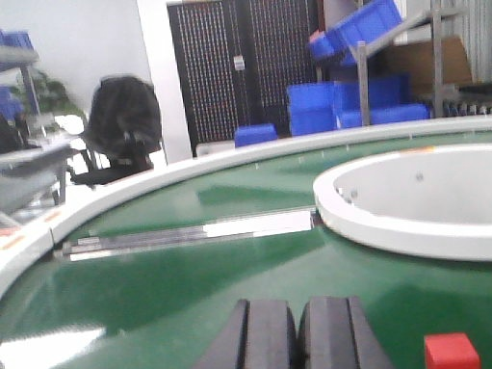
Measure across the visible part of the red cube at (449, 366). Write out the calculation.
Real span ~ 4.1 cm
Endpoints: (427, 368), (479, 364)
Span in pixels = sqrt((479 - 427)**2 + (368 - 364)**2) = 52 px
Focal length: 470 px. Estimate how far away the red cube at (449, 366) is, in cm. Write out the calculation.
Depth = focal length * real span / span in pixels = 470 * 4.1 / 52 = 37.1 cm
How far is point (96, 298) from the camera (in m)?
0.65
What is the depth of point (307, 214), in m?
0.90
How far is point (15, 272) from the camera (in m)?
0.72
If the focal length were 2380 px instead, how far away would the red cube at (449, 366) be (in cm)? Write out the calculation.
Depth = focal length * real span / span in pixels = 2380 * 4.1 / 52 = 187.7 cm
